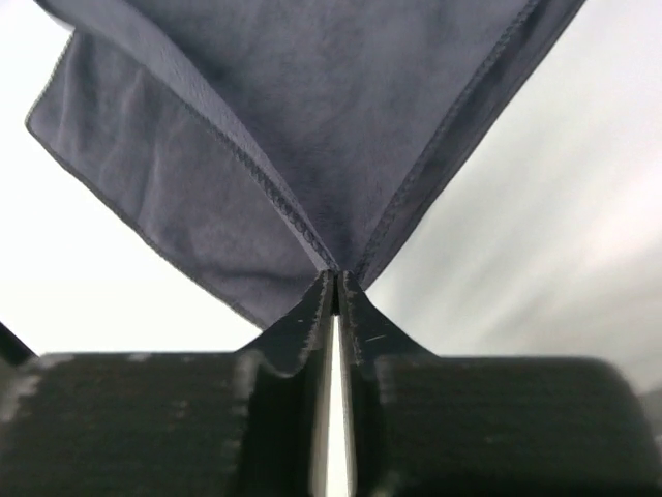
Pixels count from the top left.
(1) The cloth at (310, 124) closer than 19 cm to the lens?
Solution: No.
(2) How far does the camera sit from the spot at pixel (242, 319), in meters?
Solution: 0.285
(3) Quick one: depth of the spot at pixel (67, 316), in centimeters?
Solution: 31.6
